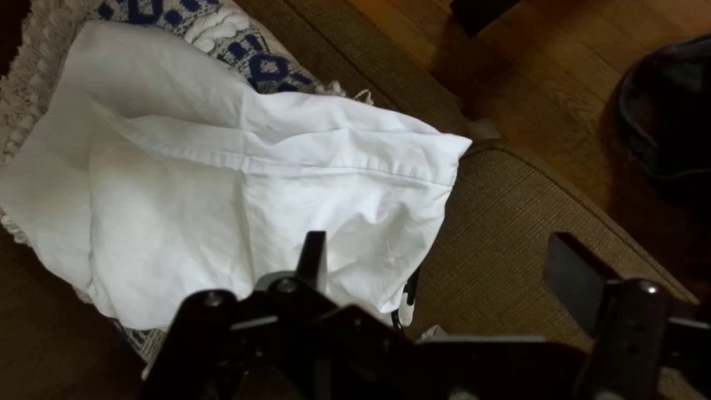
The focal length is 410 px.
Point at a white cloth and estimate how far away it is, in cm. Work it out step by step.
Position in the image: (183, 222)
Edge pixels: (27, 138), (413, 272)
Size in pixels = √((413 − 27)² + (272 − 138)²) = 409 px
Physical size ≈ 33.4 cm
Distance from the camera = focal length × physical size ÷ size in pixels = 410 × 33.4 ÷ 409 = 33.5 cm
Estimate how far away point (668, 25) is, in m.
0.70
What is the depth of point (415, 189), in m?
0.29
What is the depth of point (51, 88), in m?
0.42
